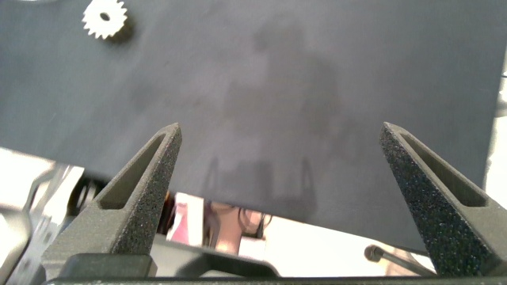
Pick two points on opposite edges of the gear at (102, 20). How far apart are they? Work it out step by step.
Real size ≈ 4.5 cm
Edges: (82, 20), (126, 20)
Apparent size = 126 - 82 = 44 px
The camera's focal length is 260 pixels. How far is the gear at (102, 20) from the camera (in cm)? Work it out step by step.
Depth = focal length * real size / apparent size = 260 * 4.5 / 44 = 26.6 cm
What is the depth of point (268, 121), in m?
0.302
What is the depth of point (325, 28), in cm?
30.7
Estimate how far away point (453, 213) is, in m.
0.075
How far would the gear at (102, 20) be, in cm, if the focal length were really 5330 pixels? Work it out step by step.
Depth = focal length * real size / apparent size = 5330 * 4.5 / 44 = 545.1 cm
